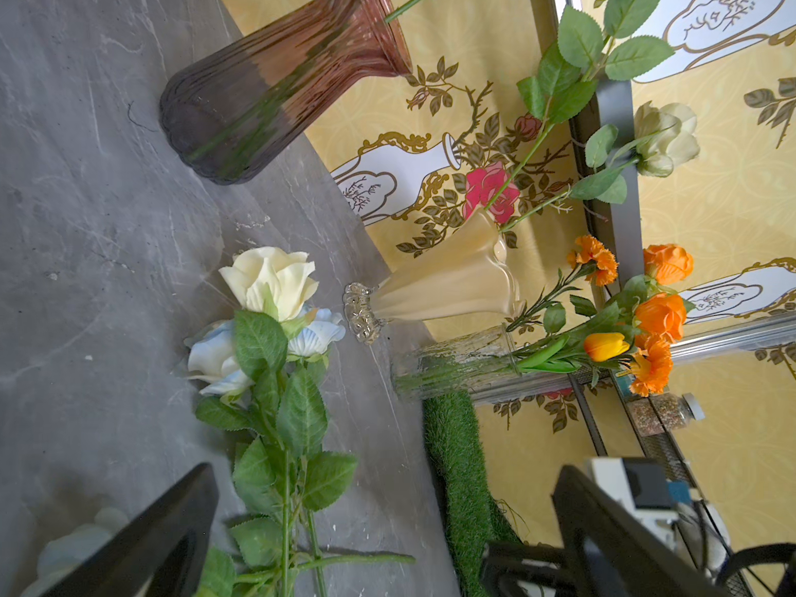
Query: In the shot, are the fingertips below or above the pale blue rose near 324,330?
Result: below
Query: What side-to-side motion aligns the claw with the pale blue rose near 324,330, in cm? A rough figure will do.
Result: 5 to the left
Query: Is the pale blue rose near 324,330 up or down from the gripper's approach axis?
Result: down
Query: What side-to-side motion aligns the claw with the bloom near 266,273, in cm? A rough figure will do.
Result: 9 to the left
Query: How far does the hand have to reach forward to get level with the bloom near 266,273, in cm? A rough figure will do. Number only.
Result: 19
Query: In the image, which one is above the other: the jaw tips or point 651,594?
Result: the jaw tips
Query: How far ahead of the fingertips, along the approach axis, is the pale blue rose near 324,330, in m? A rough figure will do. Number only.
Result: 0.22
